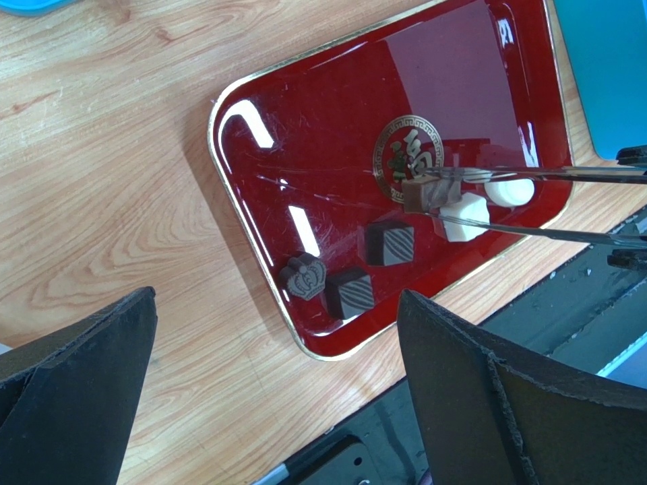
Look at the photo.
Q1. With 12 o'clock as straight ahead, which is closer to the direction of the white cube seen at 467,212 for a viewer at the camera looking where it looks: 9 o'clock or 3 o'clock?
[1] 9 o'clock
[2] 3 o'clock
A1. 2

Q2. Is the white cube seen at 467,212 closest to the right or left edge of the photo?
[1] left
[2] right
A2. 2

